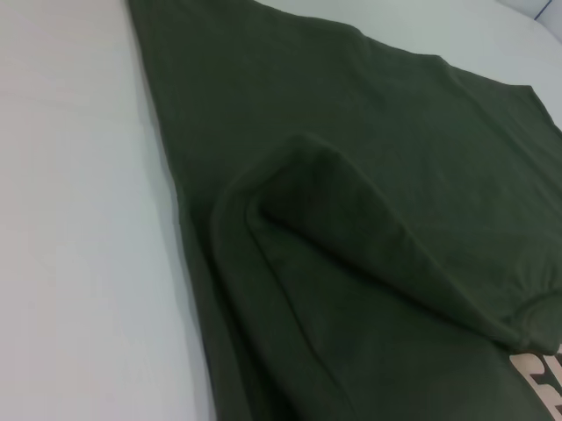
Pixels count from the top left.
Please compare the spot at pixel x=534, y=201 and the spot at pixel x=18, y=368 and say which is nearer to the camera.
The spot at pixel x=18, y=368, I think.
checking depth order, the spot at pixel x=115, y=376 or the spot at pixel x=392, y=267 nearer the camera?
The spot at pixel x=115, y=376 is closest.
From the camera's point of view, how much farther is the spot at pixel x=394, y=105 than the spot at pixel x=106, y=89?
About 161 millimeters.
Can you tell if the spot at pixel x=127, y=407 is more than 240 millimeters away from the camera? (yes/no)
No.
